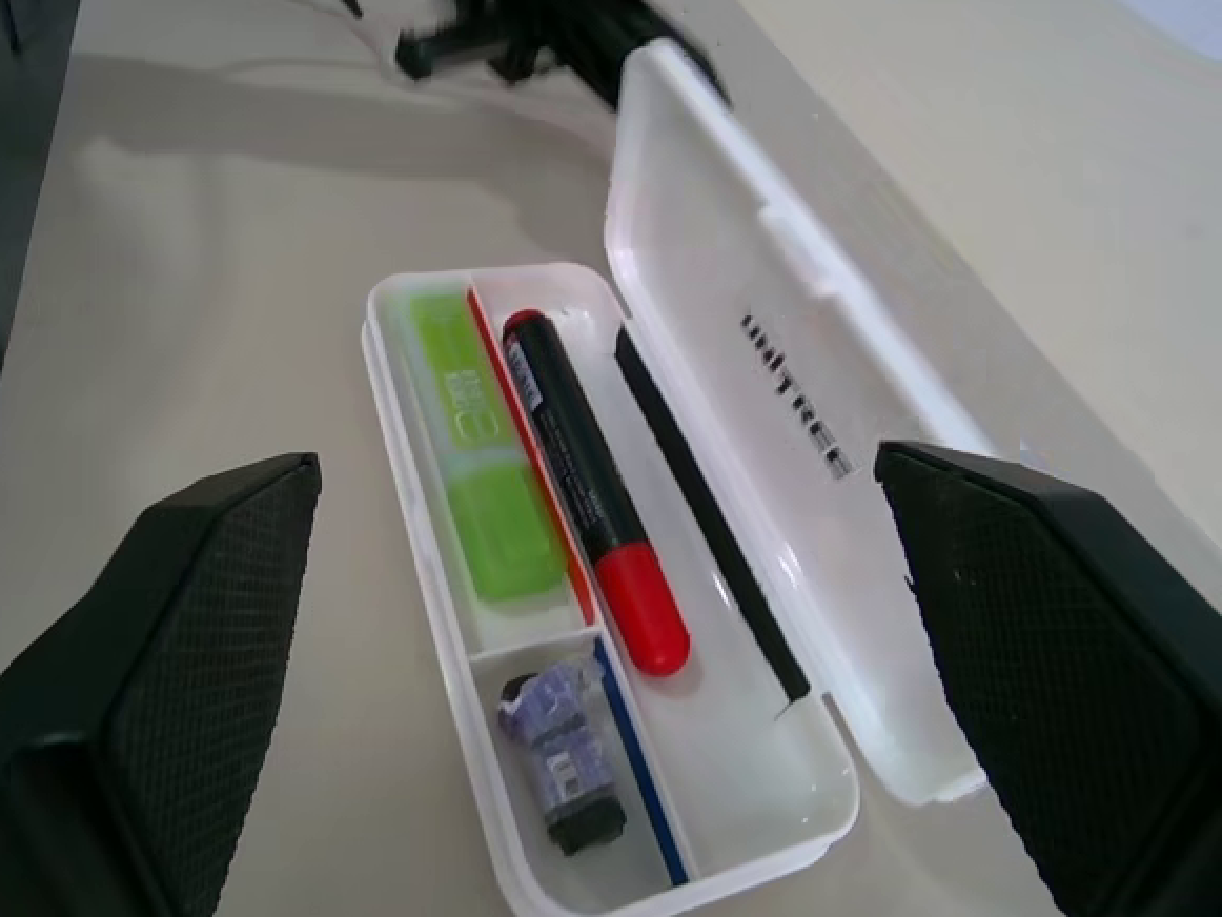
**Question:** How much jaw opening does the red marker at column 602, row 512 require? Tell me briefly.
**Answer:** Around 1.7 centimetres, I'd say.

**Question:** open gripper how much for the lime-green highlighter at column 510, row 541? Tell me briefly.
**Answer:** It measures about 2.5 centimetres.

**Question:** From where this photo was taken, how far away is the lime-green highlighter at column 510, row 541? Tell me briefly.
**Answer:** 23.7 centimetres, roughly.

